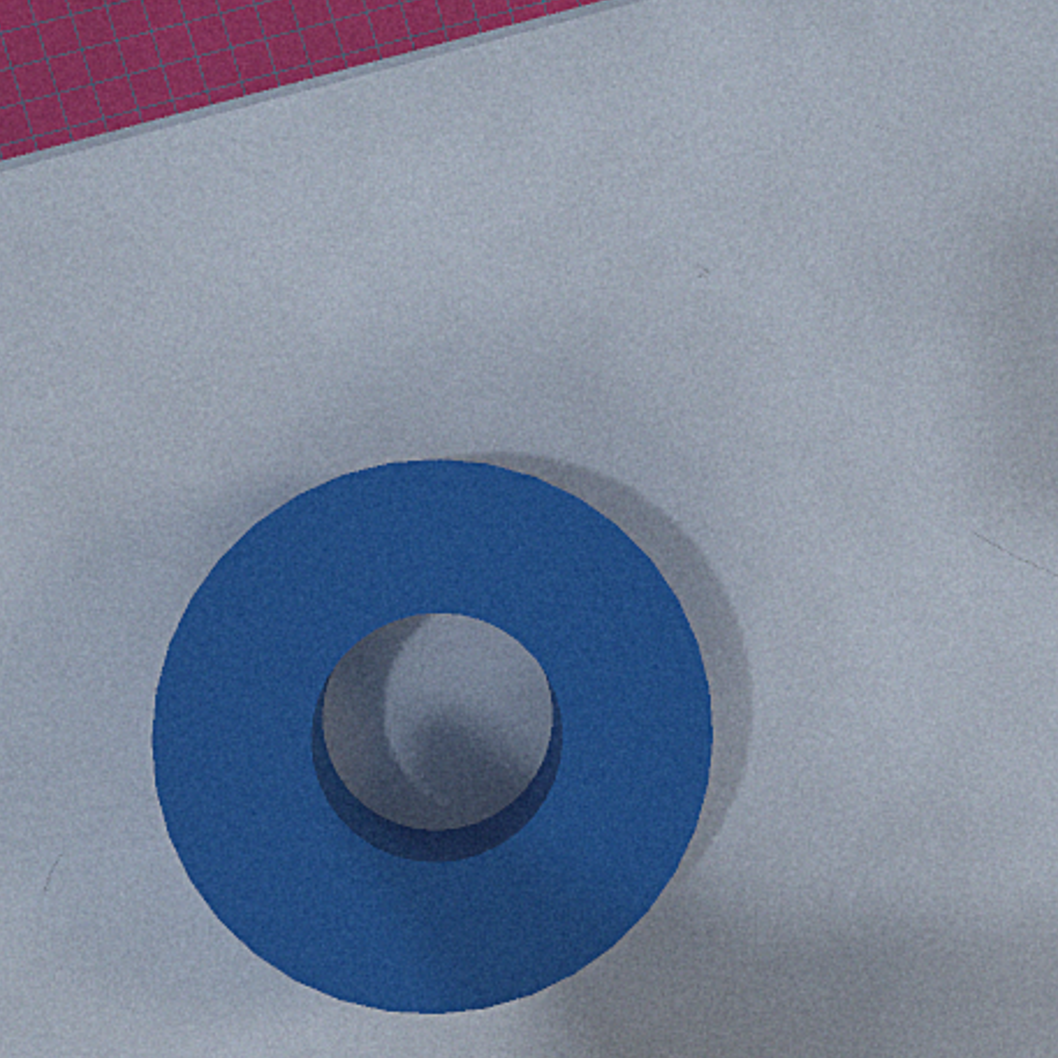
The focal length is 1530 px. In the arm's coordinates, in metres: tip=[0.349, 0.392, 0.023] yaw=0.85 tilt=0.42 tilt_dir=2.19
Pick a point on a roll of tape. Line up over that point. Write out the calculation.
Roll of tape: at (378, 873)
Where the gripper would land: (444, 775)
Offset right in the picture ~ -0.008 m
Offset up in the picture ~ -0.009 m
Picture right, in the arm's axes = (cos(yaw), sin(yaw)) = (cos(0.85), sin(0.85)) = (0.660, 0.751)
Picture up, in the arm's axes = (-sin(yaw), cos(yaw)) = (-0.751, 0.660)
Move = offset right * picture right + offset up * picture up = -0.008 * (0.660, 0.751) + (-0.009) * (-0.751, 0.660) = (0.001, -0.012) m
Goal = tip + move = (0.349, 0.392) + (0.001, -0.012) = (0.350, 0.380) m
Distance to move = sqrt(0.001**2 + (-0.012)**2) = 0.012 m
Lined up to begin with (within 0.02 m)? 0.012 < 0.02, so yes
